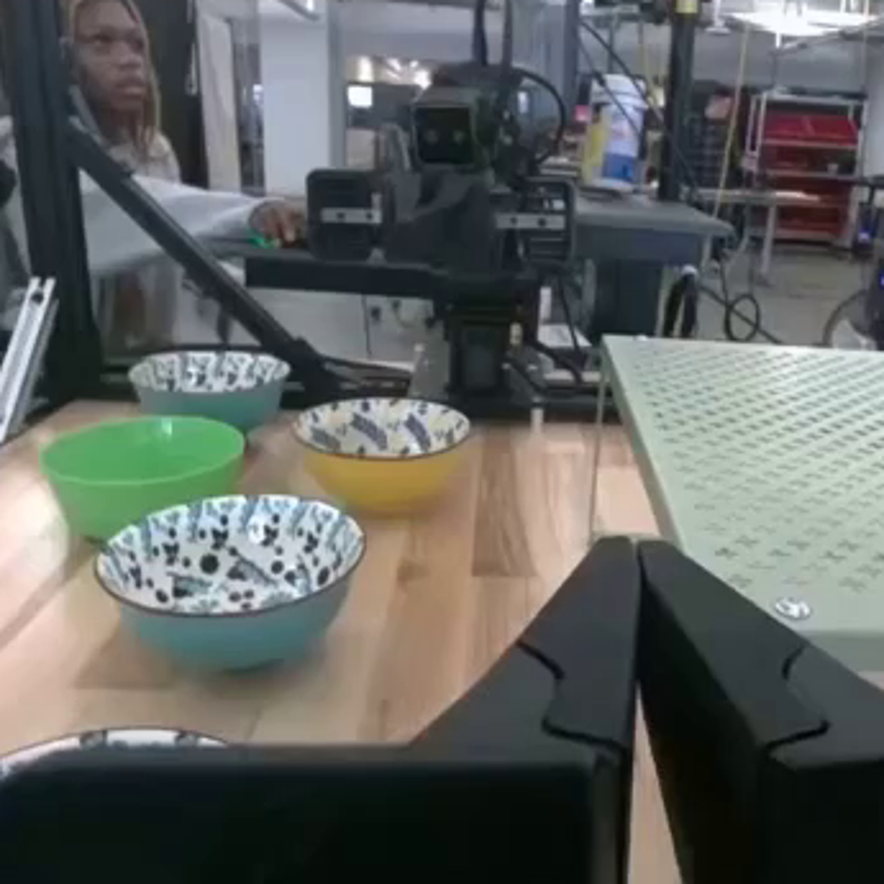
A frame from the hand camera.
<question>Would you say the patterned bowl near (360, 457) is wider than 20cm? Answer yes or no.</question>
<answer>No.</answer>
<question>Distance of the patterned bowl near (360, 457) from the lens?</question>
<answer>About 54.2cm.</answer>
